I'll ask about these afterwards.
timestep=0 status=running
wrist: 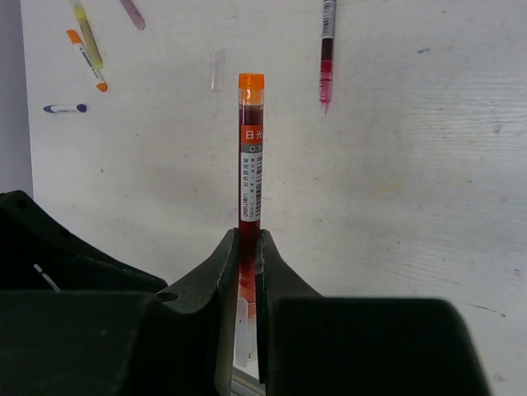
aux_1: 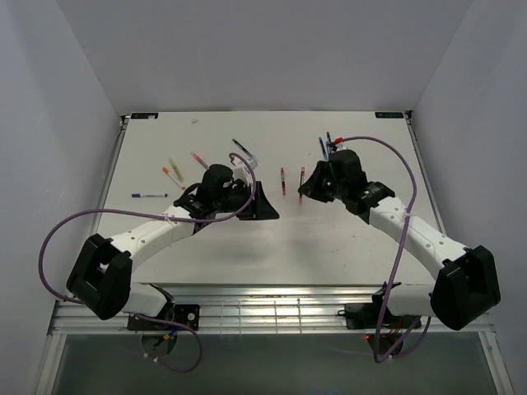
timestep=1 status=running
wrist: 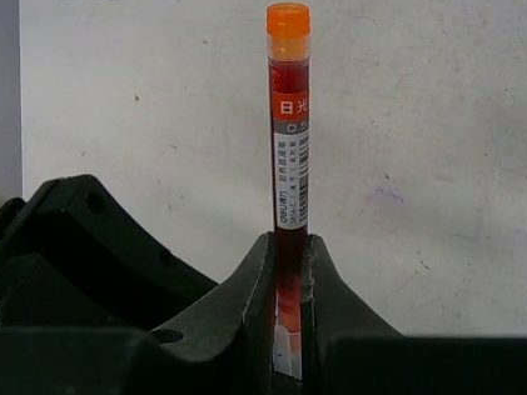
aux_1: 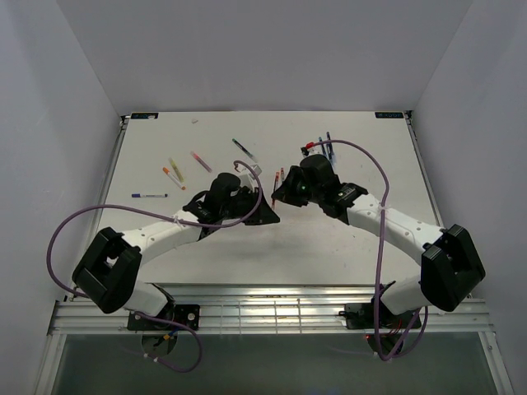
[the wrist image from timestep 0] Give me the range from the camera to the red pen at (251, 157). 12.3 centimetres
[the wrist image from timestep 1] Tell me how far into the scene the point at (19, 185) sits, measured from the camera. 71.1 centimetres
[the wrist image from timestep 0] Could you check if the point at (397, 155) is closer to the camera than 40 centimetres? Yes
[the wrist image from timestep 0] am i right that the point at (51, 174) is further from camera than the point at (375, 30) Yes
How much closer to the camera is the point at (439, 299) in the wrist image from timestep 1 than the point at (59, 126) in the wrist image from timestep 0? 27.6 centimetres
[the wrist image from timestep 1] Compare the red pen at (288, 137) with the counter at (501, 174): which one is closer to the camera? The red pen
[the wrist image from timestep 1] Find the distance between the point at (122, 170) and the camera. 49.5 centimetres
